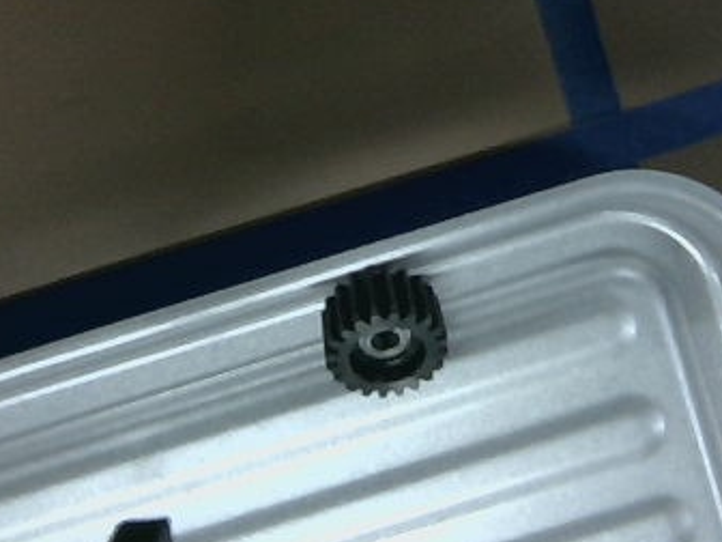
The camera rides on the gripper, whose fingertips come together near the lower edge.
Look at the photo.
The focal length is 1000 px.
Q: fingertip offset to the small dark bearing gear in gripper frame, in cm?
1.5 centimeters left, then 3.2 centimeters up, then 1.6 centimeters forward
